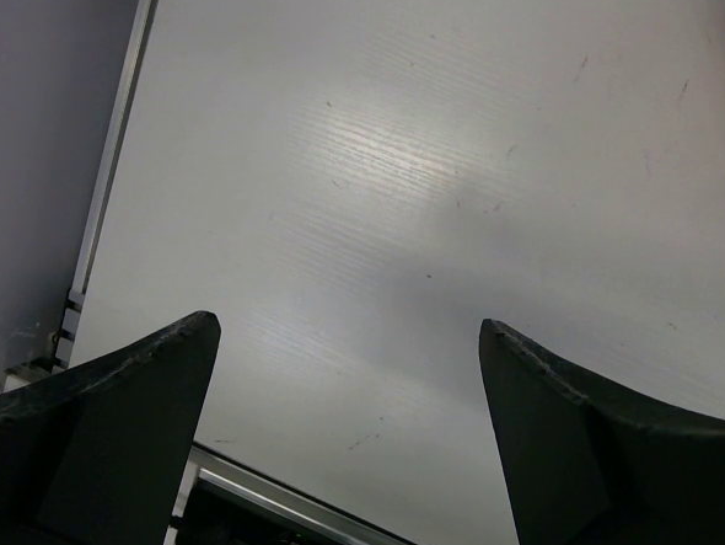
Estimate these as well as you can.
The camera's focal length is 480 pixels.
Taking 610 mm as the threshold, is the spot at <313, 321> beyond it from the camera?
no
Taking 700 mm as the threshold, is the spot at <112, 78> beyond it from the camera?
no
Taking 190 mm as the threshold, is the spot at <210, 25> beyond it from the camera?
yes
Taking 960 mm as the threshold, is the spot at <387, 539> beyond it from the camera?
no
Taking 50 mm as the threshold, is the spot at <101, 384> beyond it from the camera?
yes
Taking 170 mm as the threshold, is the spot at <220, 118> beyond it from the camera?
yes
